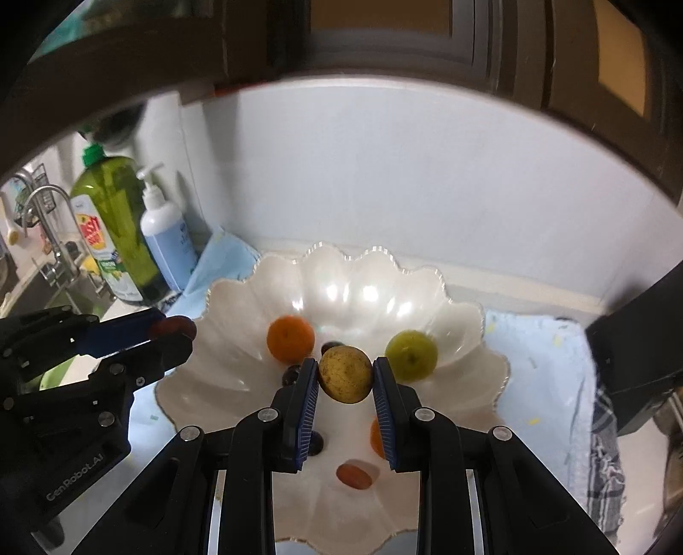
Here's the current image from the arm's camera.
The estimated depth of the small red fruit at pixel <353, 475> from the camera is six inches.
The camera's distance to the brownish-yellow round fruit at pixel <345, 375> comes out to four inches.
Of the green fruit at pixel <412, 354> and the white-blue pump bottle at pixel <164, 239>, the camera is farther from the white-blue pump bottle.
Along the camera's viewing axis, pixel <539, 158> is seven inches out.
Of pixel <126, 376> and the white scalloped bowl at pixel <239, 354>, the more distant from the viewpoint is the white scalloped bowl at pixel <239, 354>.
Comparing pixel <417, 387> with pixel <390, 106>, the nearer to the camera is pixel <390, 106>.
